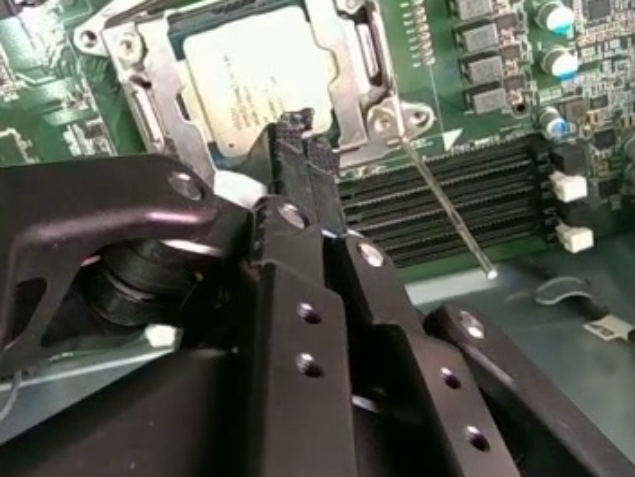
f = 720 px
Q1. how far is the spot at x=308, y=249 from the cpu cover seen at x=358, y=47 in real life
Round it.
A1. 11 centimeters

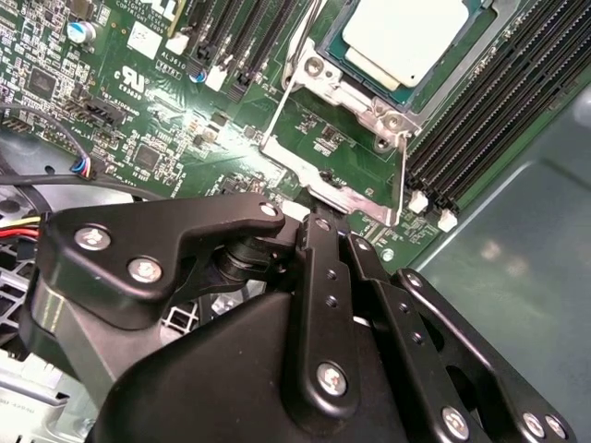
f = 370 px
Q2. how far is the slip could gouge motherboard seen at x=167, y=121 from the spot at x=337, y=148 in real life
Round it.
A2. 9 centimeters

